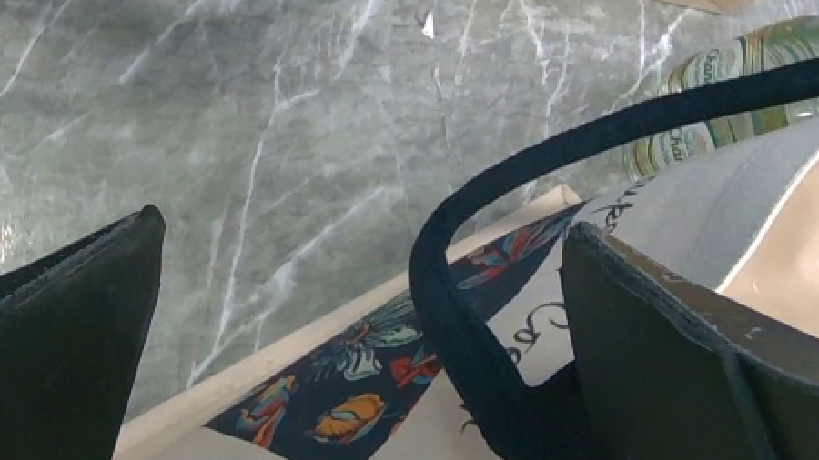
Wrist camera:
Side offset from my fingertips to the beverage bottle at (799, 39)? 27.3 cm to the right
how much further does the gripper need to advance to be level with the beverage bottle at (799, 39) 27.3 cm
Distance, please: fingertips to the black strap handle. 5.4 cm
